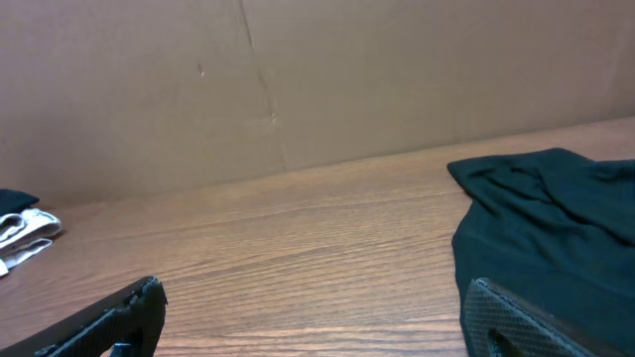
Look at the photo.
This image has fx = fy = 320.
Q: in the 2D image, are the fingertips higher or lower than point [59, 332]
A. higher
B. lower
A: A
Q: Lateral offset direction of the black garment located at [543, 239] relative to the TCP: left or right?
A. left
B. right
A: B
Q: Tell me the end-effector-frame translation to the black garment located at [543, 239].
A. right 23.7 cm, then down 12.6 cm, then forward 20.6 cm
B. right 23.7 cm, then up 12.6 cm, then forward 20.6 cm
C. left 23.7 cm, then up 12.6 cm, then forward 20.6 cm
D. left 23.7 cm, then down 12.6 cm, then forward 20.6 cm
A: A
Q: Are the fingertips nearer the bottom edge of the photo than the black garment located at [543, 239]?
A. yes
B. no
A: A
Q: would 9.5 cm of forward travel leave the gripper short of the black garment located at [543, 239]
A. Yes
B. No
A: A
